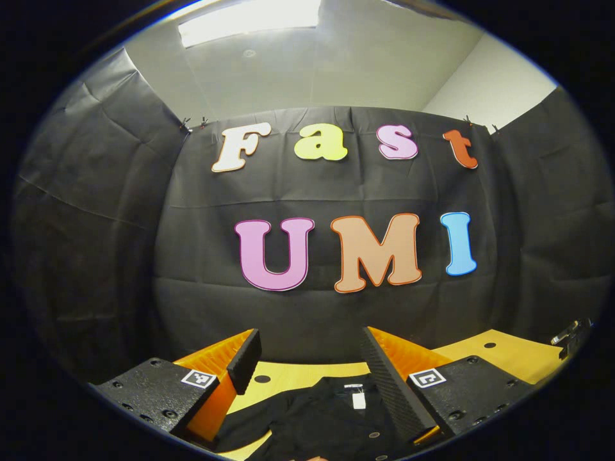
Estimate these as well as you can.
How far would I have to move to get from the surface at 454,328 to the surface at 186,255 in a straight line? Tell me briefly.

My estimate is 113 centimetres.

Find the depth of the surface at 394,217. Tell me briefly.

68 centimetres or so.

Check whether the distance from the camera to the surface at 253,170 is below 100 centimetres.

yes

